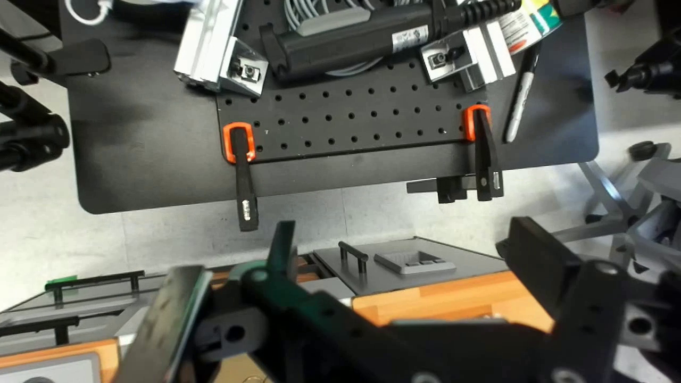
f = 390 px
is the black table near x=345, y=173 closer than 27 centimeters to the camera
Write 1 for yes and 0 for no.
0
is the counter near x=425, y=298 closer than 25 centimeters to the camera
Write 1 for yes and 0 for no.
0
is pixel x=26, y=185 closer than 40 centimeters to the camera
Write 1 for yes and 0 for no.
0
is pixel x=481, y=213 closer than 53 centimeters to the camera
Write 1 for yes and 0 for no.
0
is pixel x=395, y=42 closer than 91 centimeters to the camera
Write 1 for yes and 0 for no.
1
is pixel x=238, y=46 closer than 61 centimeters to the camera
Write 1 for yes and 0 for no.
1
